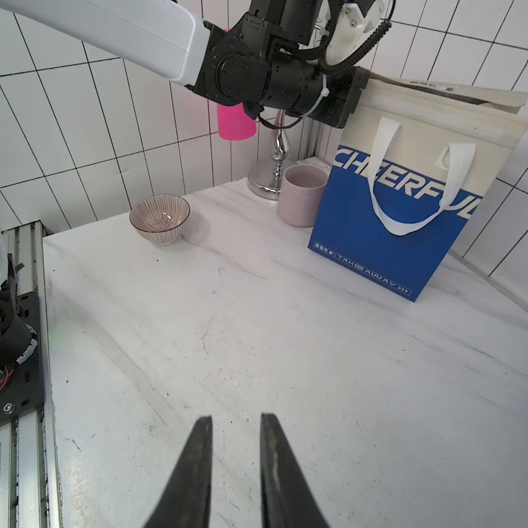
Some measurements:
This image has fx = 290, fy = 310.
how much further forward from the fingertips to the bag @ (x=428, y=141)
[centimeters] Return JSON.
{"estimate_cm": 35.1}

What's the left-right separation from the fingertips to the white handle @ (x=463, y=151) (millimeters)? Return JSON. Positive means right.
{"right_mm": 274}

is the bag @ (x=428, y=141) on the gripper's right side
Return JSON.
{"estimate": true}

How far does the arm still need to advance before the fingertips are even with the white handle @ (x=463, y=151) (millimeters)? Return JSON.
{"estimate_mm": 317}

